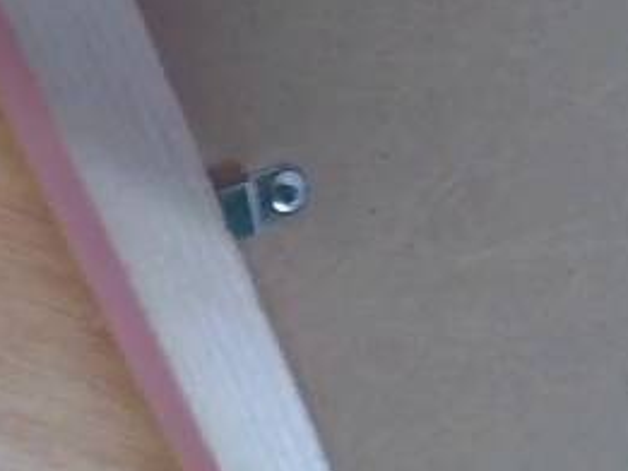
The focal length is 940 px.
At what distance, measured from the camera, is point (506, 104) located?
192 mm

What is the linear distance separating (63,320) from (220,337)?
29 millimetres

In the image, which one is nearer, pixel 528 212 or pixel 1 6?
pixel 1 6

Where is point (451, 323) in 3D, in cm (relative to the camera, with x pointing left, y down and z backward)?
(-2.7, 1.8, -20.2)

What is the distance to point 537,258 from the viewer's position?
0.682ft

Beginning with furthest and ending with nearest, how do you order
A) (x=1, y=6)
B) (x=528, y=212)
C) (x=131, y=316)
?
1. (x=528, y=212)
2. (x=131, y=316)
3. (x=1, y=6)

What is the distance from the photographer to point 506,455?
0.221 m

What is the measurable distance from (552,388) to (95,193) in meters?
0.122

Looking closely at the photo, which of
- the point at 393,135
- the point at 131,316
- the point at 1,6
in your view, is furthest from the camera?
the point at 393,135

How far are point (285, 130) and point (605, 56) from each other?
0.071 metres

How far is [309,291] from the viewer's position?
183mm

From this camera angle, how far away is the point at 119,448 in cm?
17.2

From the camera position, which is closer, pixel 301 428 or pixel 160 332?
pixel 160 332

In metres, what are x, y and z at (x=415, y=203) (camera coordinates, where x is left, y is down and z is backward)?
(-0.019, -0.006, -0.188)

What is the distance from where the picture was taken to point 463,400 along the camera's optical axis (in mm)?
210

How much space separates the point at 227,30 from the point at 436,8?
0.138 feet

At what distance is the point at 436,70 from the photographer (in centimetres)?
18.2

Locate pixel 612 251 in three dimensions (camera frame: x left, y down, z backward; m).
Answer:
(-0.063, 0.004, -0.218)

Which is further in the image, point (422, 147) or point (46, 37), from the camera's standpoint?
point (422, 147)

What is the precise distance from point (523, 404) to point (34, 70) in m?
0.135

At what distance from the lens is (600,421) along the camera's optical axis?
0.763 ft

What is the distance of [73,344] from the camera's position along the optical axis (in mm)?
159

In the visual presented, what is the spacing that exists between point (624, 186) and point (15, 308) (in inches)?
5.18
